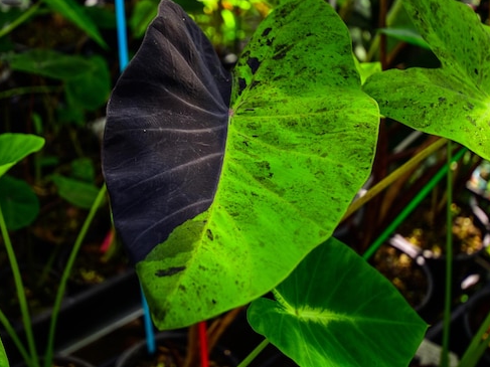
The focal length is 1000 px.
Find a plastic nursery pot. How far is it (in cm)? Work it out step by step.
Location: (461, 232)
Opposite edges: (399, 234), (489, 230)
Apparent size = √((489 − 399)² + (234 − 230)²) = 90 px
Physical size ≈ 15.4 cm
Depth = focal length × physical size / apparent size = 1000 × 15.4 / 90 = 171.1 cm
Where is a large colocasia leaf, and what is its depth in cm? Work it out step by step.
Location: (233, 156)
Opposite edges: (152, 310), (318, 2)
Apparent size = √((318 − 152)² + (310 − 2)²) = 350 px
Physical size ≈ 32.9 cm
Depth = focal length × physical size / apparent size = 1000 × 32.9 / 350 = 94.0 cm
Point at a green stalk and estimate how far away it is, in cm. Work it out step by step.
Location: (411, 207)
Opposite edges: (364, 258), (464, 148)
Apparent size = √((464 − 364)² + (258 − 148)²) = 149 px
Physical size ≈ 19.1 cm
Depth = focal length × physical size / apparent size = 1000 × 19.1 / 149 = 128.2 cm
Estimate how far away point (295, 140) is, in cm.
96.2
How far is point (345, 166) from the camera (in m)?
0.92
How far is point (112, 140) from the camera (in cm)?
92.8
